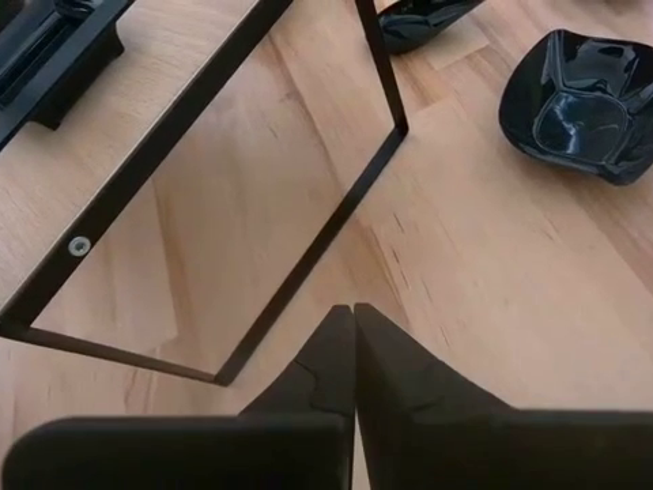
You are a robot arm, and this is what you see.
Input: The point at column 82, row 325 — depth?
(A) 23.3 inches (B) 12.3 inches
Output: B
Input: What's the length of the vector from the point at column 486, row 55 to the point at column 82, row 325?
(A) 6.4 inches (B) 28.6 inches (C) 3.0 inches (D) 13.5 inches
Output: D
Input: What margin of depth does the point at column 607, row 227 have over the point at column 139, row 49?
(A) 2.5 inches (B) 4.6 inches (C) 8.4 inches
Output: A
